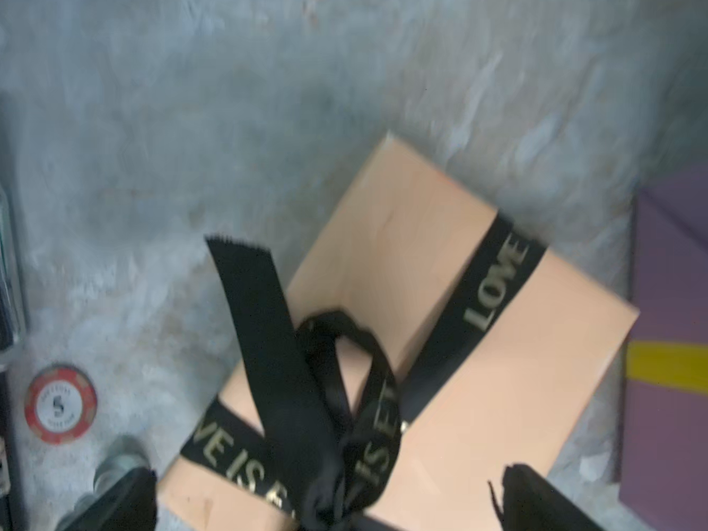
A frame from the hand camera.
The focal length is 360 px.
Q: Find the offset of the tan box @ x=393, y=250 from the fingertip point, expressed in the gripper frame. I need it in centimetres.
A: Right by 2.8 centimeters, up by 2.9 centimeters, forward by 7.7 centimeters
Q: How much does the wrist need to advance for the fingertips to be even with the black lettered ribbon bow @ x=332, y=453? I need it in centimetres.
A: 2.6 centimeters
Q: what's the side-to-side gap from the fingers to the black lettered ribbon bow @ x=332, y=453
I need it in centimetres.
A: Right by 0.2 centimeters
